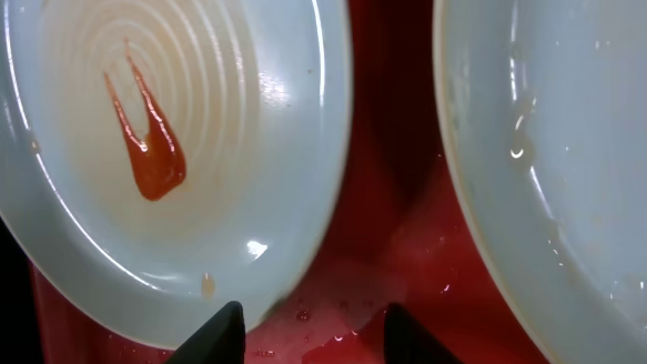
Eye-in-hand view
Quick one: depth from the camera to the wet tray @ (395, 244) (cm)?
10.4 cm
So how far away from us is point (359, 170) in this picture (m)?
0.106 m
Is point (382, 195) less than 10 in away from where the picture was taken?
yes
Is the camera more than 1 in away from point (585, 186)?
yes
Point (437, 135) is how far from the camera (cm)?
9.5 cm
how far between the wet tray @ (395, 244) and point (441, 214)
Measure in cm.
1.6 cm
